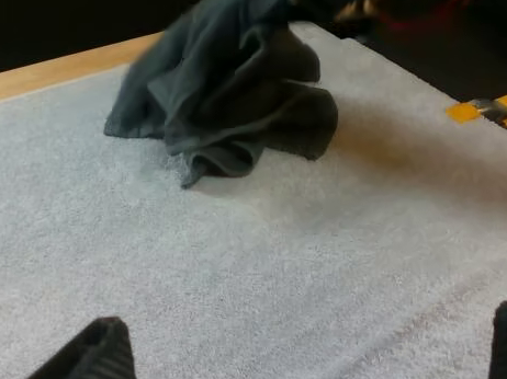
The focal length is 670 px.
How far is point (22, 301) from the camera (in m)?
0.486
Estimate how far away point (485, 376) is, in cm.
48.3
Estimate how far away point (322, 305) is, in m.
0.514
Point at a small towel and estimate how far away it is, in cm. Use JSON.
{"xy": [217, 92], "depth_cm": 60.2}
